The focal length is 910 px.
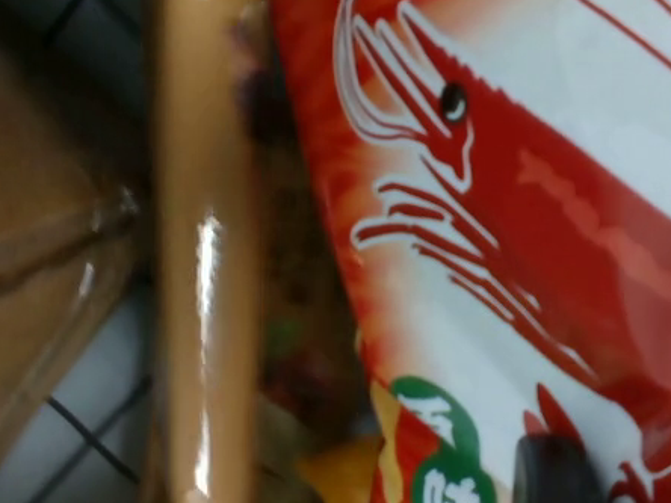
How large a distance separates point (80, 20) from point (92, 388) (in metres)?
0.10

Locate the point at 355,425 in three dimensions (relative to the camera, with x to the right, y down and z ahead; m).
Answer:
(0.005, 0.043, 0.223)

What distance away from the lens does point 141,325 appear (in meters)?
0.26

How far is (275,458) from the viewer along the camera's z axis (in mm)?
227

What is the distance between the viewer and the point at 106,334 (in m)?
0.26

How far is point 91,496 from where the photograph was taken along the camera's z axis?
0.898 ft

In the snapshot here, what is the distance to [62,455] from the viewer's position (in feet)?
0.90

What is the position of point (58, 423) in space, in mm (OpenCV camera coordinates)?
(-81, 51, 272)

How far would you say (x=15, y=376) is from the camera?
0.19 metres

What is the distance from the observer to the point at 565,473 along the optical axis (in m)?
0.10

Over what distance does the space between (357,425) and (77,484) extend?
0.10 metres

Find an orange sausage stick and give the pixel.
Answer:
[209, 253]

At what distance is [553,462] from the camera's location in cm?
10.1

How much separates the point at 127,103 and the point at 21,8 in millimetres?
38
